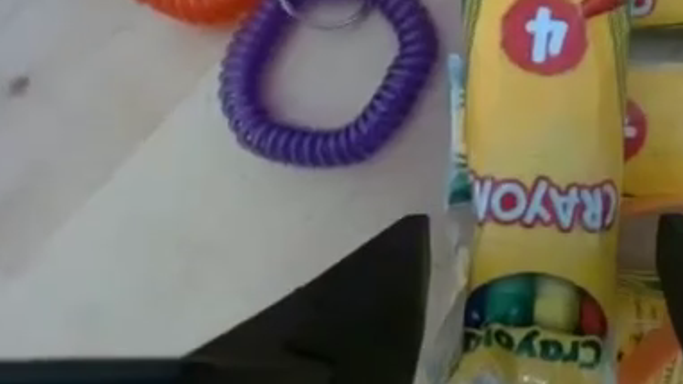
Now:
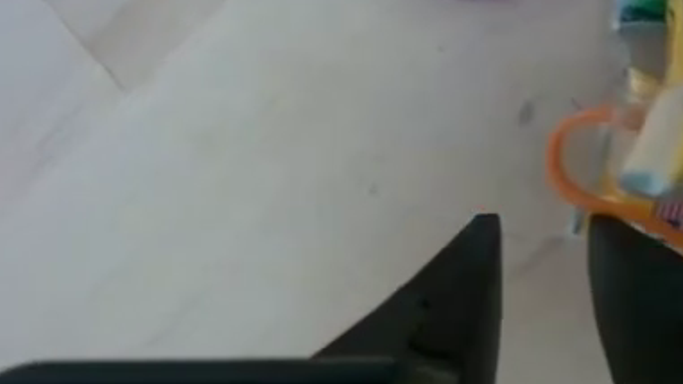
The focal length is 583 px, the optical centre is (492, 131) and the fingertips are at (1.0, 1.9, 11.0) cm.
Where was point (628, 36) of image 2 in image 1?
[456, 217]
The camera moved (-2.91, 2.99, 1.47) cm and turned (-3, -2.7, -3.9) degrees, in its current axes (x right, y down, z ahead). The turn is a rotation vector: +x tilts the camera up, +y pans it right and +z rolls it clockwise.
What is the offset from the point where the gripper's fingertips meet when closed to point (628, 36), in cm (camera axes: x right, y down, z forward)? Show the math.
In image 1: (456, 217)
Lens distortion: small
Without the rotation = (456, 217) rotated by (3, 2.7, 3.9) degrees = (479, 184)
Parallax in x = 479 - 628 = -149 px
Pixels from centre = 479 - 492 = -13 px
Depth = (focal length * move right - pixels from centre * move ahead) / parallax = (583 * (-2.91) - (-13) * 1.47) / (-149) = (-1696.53 - (-19.11)) / (-149) = -1677.42 / (-149) = 11.3 cm
Right of the camera = (x - centre x) * depth / focal length = (628 - 492) * 11.3 / 583 = 2.6 cm
Down from the camera = (y - centre y) * depth / focal length = (36 - 131) * 11.3 / 583 = -1.8 cm
Offset = (right, down, depth) - fingertips = (2.6, -1.8, 11.3) - (1.0, 1.9, 11.0) = (1.6, -3.7, 0.3) cm
Between the fingers? no
